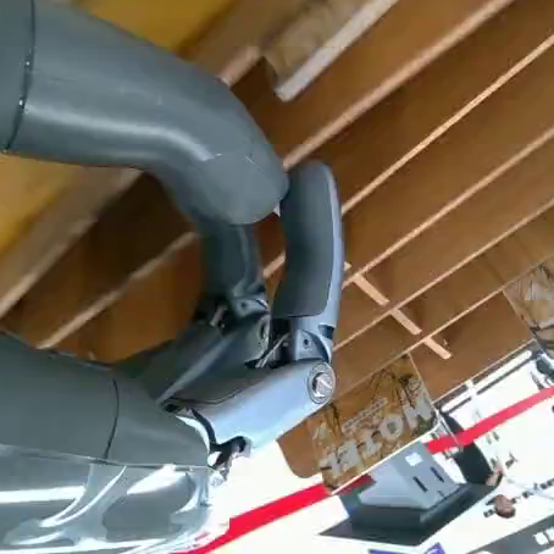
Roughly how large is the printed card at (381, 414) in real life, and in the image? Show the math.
Actual size ≈ 5.6 cm
Endpoints: (315, 458), (425, 386)
Size in the image = √((425 − 315)² + (458 − 386)²) = 131 px
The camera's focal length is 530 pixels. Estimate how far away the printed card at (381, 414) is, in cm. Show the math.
Depth = focal length × actual size / size in the image = 530 × 5.6 / 131 = 22.7 cm
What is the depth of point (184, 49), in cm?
15.0
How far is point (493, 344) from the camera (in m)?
0.229
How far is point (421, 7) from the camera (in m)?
0.146
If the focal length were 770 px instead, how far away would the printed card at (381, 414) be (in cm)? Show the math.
Depth = focal length × actual size / size in the image = 770 × 5.6 / 131 = 32.9 cm
